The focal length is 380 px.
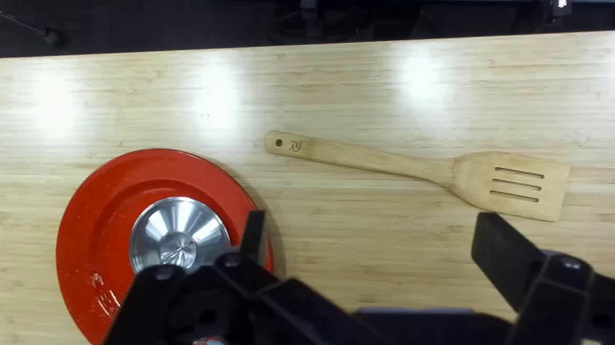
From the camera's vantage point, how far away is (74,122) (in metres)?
0.457

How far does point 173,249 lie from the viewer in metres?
0.433

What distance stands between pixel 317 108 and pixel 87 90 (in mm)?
277

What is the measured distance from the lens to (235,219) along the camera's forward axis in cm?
41.8

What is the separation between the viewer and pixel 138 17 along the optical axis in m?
1.274

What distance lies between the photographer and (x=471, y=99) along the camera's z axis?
39.4 centimetres

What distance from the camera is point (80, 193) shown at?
432mm

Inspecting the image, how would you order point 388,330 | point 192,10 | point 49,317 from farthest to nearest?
point 192,10 → point 49,317 → point 388,330

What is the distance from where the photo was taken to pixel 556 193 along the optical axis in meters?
0.382

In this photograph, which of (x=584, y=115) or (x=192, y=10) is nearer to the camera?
(x=584, y=115)

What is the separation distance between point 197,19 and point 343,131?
1017 mm

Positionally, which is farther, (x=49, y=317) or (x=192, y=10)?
(x=192, y=10)

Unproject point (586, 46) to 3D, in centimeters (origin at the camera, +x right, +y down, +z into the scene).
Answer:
(27.1, -12.3, 37.9)

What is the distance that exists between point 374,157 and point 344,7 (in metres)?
0.207

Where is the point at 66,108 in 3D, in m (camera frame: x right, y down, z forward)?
(-0.291, -0.077, 0.458)

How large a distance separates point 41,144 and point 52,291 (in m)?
0.181

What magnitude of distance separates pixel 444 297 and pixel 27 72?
550 millimetres

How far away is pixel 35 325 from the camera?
466mm

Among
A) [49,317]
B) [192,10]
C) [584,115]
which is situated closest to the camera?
[584,115]

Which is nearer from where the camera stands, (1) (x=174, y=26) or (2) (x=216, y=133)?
(2) (x=216, y=133)

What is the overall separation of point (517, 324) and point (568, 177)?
0.375 m

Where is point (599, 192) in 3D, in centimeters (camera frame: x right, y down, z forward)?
(28.7, 1.9, 38.1)

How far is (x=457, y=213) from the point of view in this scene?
39.8 centimetres
